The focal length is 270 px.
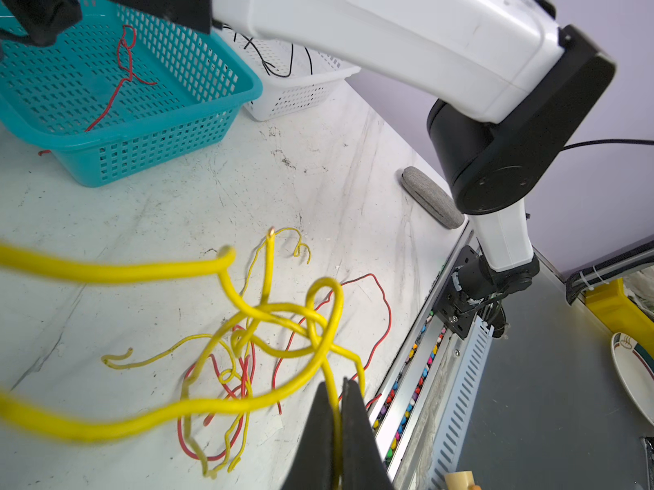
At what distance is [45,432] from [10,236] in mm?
180

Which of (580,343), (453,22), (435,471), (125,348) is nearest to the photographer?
(453,22)

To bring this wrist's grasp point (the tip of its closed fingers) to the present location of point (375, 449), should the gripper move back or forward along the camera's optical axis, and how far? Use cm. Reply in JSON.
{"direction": "back", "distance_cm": 2.9}

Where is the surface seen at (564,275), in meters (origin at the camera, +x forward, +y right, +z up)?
(0.698, 0.624, -0.074)

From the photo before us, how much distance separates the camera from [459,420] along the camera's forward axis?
1.264ft

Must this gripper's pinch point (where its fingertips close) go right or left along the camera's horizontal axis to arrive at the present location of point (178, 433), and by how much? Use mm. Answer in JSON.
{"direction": "left", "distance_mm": 140}

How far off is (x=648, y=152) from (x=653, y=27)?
7.98 inches

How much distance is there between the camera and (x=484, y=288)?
0.455m

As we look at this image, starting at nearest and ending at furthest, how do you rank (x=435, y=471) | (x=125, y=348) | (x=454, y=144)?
(x=454, y=144)
(x=125, y=348)
(x=435, y=471)

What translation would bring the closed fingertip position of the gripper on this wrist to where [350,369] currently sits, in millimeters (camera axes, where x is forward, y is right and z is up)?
(262, 28, -100)

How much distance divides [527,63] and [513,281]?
1.046 feet

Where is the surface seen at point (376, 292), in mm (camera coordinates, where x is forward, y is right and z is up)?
(430, 78, -70)

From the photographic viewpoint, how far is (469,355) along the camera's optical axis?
1.464 ft

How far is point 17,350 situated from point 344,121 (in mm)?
594

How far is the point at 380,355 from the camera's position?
0.382 meters

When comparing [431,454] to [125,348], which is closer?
[125,348]

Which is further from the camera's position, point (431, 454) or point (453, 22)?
point (431, 454)

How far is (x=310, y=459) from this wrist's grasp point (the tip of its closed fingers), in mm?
32

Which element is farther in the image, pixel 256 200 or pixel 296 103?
pixel 296 103

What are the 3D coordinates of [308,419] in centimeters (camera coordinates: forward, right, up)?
(7.6, -0.5, -4.4)

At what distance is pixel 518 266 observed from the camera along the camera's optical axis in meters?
0.353

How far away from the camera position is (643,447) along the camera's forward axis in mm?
508

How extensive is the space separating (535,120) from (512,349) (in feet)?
1.535

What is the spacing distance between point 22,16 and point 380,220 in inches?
17.90

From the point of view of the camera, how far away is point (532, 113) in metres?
0.159

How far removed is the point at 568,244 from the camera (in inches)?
26.11

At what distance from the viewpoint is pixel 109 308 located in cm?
28.8
